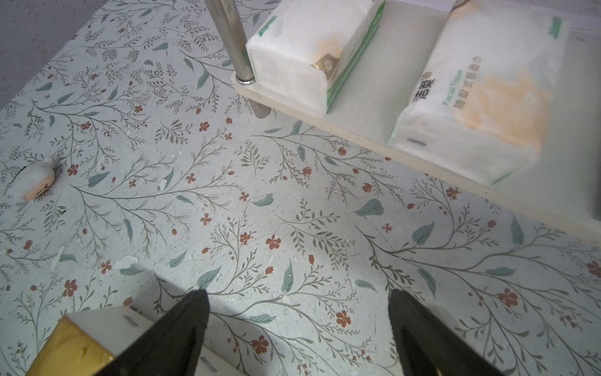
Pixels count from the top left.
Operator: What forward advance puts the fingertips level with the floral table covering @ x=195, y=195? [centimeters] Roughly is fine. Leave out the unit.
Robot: 19
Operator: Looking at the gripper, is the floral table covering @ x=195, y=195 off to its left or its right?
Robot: left
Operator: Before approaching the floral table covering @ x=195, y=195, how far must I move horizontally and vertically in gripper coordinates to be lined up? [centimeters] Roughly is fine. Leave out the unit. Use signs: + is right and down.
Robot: [-14, 5]
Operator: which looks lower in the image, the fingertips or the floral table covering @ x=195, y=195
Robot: the fingertips
